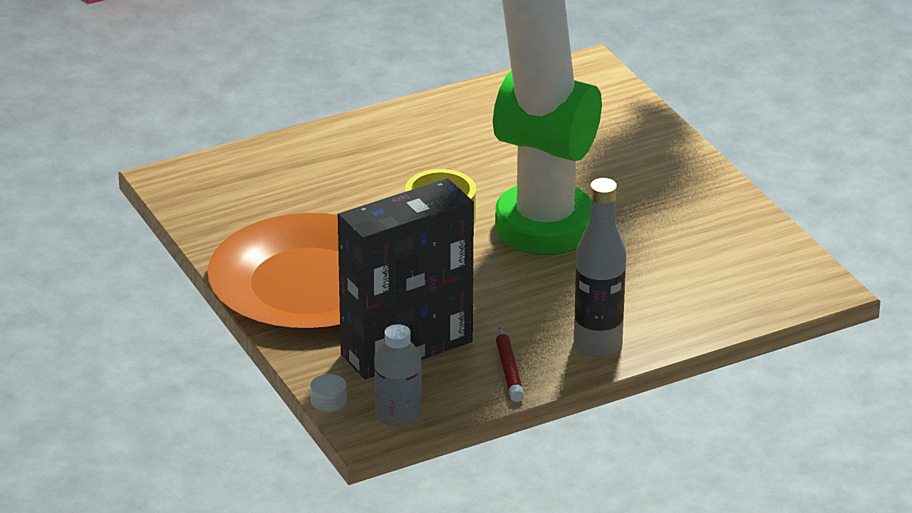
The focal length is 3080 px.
the plate at 281,271 or the spot at pixel 449,460 in front - the plate at 281,271
the spot at pixel 776,498 or the spot at pixel 354,324 in front - the spot at pixel 354,324
the spot at pixel 801,425 or the cylinder at 328,392 in front - the cylinder at 328,392
measured depth of the bottle at 600,277 - 3.7 m
distance camera to the spot at pixel 575,167 - 3.9 m
